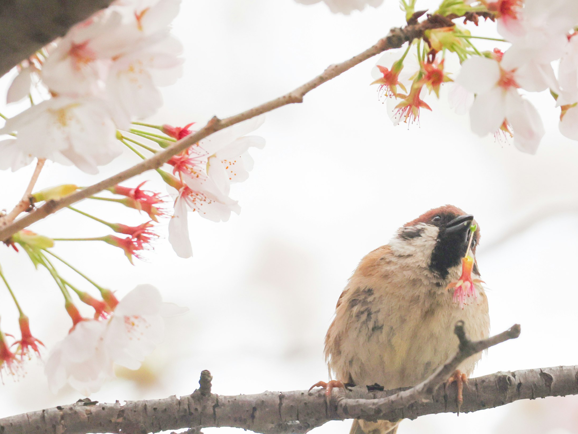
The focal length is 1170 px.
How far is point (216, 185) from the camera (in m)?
0.336
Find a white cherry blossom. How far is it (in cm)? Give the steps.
Pixel: (110, 342)
Opposite edges: (49, 384), (168, 303)
Apparent size = sqrt((168 - 49)^2 + (384 - 303)^2) = 144 px
True size ≈ 4.1 cm
Distance = focal length * true size / apparent size = 1170 * 4.1 / 144 = 33.3 cm
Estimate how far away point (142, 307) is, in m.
0.333
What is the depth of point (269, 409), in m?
0.429
